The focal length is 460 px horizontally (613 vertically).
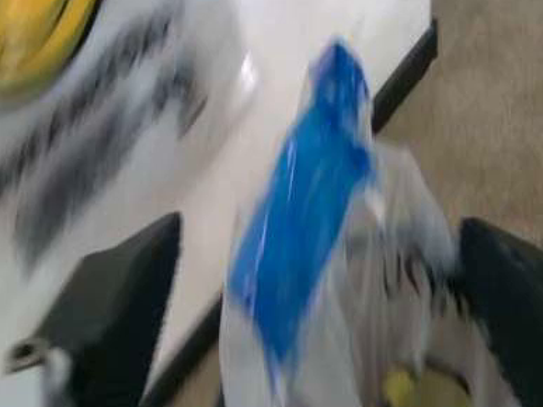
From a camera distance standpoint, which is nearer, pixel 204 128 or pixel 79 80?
pixel 79 80

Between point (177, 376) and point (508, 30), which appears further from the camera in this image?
point (508, 30)

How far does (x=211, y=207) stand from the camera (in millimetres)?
499

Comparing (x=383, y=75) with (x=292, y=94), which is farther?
(x=383, y=75)

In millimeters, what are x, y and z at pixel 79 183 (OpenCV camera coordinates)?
(-152, -12, 366)

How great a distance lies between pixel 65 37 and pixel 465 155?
0.551m

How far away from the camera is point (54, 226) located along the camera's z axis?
1.186 ft

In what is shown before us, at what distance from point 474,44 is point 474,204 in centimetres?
25.0

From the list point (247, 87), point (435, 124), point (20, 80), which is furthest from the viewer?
point (435, 124)

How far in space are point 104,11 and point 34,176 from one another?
10.3cm

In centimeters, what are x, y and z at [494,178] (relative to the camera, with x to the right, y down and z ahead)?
(31.7, -2.6, 63.9)

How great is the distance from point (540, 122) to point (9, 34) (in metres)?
0.674

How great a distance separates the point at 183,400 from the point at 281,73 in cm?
33.5

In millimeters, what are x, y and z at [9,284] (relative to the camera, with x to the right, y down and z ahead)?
(-201, 47, 352)

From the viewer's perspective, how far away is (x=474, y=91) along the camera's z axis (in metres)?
0.719

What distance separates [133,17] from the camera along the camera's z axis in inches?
14.05

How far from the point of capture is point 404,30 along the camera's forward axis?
2.185ft

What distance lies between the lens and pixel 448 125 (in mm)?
701

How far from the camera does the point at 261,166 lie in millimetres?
548

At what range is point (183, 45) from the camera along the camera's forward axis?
40.1 cm

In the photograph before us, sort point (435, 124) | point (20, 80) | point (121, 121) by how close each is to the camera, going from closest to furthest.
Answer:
point (20, 80)
point (121, 121)
point (435, 124)

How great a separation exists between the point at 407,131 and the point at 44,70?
538 millimetres

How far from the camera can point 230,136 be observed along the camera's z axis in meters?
0.483
